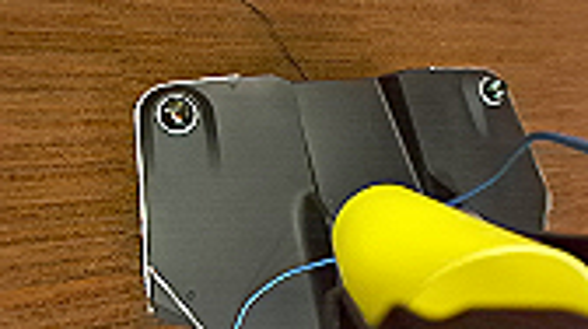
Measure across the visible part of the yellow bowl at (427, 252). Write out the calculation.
True span ≈ 8.9 cm
Endpoints: (338, 257), (547, 246)
Span in the image = √((547 - 338)² + (257 - 246)²) = 209 px
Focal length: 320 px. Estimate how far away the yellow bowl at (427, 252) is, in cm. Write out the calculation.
Distance = focal length · true span / span in the image = 320 · 8.9 / 209 = 13.6 cm
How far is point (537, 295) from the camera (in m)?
0.133
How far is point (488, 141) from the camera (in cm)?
55.2
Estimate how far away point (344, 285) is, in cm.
16.5
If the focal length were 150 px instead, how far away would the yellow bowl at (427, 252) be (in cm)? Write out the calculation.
Distance = focal length · true span / span in the image = 150 · 8.9 / 209 = 6.4 cm
